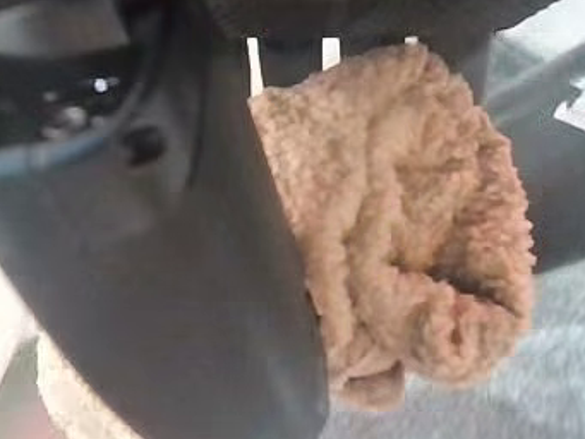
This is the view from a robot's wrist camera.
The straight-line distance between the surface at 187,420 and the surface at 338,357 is 25 millimeters.
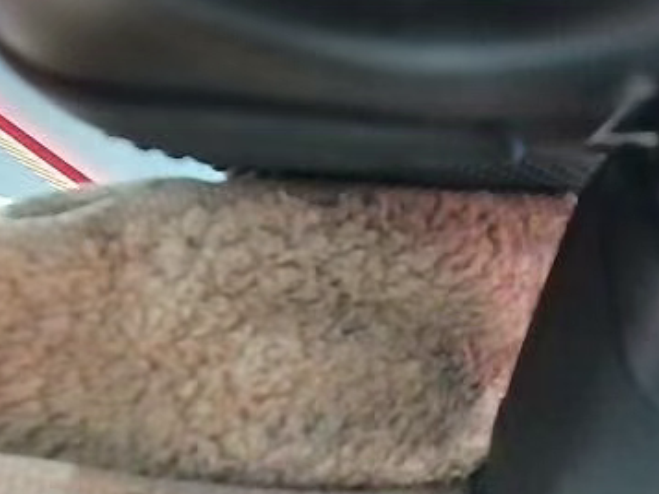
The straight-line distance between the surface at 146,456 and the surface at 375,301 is 39 millimeters.
